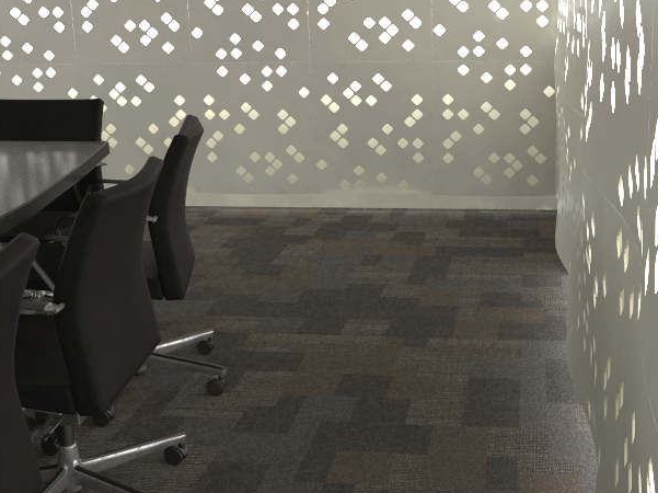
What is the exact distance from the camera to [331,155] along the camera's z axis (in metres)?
4.82

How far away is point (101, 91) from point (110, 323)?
315cm

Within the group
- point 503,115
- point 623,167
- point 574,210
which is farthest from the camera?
point 503,115

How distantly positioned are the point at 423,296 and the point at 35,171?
1505 millimetres

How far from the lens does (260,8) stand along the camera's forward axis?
470cm

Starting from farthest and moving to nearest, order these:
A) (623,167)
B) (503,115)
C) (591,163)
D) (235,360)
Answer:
1. (503,115)
2. (235,360)
3. (591,163)
4. (623,167)

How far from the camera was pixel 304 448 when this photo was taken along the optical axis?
246 centimetres

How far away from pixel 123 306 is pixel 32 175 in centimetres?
68

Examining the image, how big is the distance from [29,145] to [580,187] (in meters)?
1.70

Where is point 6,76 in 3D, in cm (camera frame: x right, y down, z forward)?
(-163, -87, 507)

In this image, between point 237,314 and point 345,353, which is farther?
point 237,314

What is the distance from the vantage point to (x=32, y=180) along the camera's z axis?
253 cm

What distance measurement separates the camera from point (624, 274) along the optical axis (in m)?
1.47

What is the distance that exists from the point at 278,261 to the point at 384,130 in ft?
3.65

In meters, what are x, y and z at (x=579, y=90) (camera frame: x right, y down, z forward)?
(0.71, -0.44, 2.68)

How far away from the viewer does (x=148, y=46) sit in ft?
15.9

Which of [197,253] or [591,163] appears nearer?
[591,163]

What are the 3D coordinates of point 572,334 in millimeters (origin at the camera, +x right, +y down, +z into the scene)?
(644, 234, 2540)

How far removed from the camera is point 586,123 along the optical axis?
193 cm

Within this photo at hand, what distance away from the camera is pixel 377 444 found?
2460 mm

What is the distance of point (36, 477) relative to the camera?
167cm

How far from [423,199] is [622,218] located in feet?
11.2
